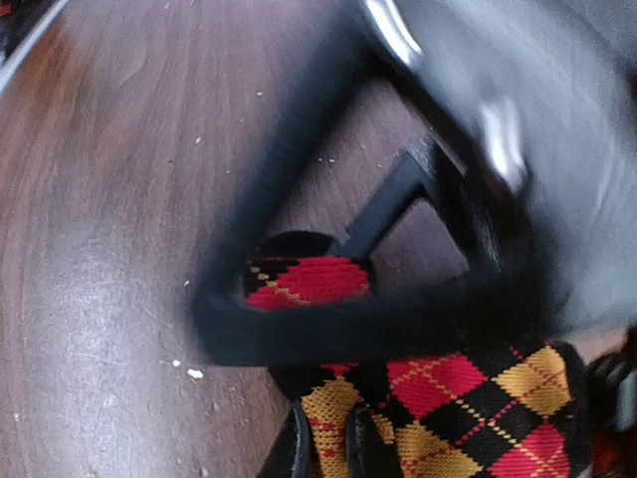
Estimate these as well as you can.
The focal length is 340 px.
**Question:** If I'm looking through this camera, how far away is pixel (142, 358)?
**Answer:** 9.4 centimeters

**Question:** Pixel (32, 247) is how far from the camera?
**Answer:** 9.8 centimeters

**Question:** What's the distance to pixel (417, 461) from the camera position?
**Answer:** 9.5 centimeters

